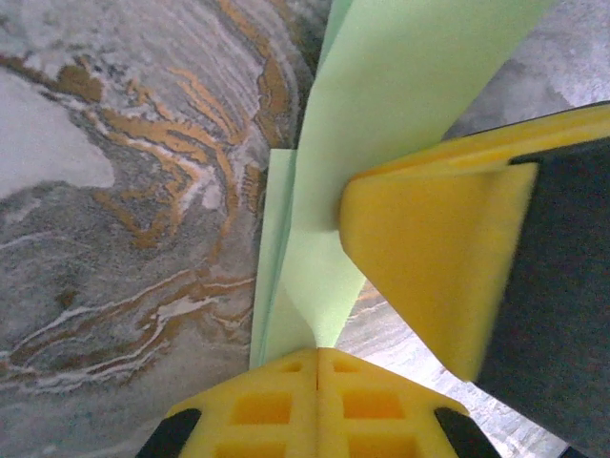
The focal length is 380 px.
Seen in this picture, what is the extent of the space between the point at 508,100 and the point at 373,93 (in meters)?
0.060

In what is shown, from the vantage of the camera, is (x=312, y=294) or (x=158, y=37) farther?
(x=312, y=294)

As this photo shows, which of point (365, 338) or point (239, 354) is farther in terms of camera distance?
point (365, 338)

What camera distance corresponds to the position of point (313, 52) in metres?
0.072

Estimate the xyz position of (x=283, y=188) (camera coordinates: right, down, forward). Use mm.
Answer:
(-5, -8, 76)

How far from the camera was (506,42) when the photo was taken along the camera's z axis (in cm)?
9.7

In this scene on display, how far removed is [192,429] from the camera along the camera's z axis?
2.26 inches

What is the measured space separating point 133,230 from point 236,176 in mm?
20

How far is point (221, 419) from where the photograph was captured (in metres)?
0.060

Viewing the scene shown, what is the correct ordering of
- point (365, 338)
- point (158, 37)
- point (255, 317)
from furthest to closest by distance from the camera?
point (365, 338) > point (255, 317) > point (158, 37)

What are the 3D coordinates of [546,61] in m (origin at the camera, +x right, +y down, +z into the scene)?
(0.077, -0.055, 0.121)

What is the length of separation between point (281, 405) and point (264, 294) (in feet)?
0.075

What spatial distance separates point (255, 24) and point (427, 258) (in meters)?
0.049

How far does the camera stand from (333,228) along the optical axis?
8.5 centimetres

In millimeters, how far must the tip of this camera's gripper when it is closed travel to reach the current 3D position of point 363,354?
22

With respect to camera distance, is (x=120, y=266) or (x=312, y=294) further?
(x=312, y=294)

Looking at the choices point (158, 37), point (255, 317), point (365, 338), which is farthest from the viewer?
point (365, 338)

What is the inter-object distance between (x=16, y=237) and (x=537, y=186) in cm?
7.2

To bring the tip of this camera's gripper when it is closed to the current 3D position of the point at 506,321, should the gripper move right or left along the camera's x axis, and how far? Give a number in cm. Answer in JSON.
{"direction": "right", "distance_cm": 2.7}

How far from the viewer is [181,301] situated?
0.071 m

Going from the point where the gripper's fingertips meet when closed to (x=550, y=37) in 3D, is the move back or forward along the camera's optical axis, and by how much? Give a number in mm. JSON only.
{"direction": "forward", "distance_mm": 25}

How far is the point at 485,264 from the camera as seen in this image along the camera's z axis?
5.3 centimetres

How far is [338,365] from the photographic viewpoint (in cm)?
8.1

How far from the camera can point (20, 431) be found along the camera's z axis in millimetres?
61

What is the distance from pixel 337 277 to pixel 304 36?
52 millimetres

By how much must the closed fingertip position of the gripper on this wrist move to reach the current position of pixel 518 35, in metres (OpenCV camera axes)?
(0.054, -0.086, 0.005)

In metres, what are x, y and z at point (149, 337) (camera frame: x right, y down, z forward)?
(-0.030, 0.020, 0.069)
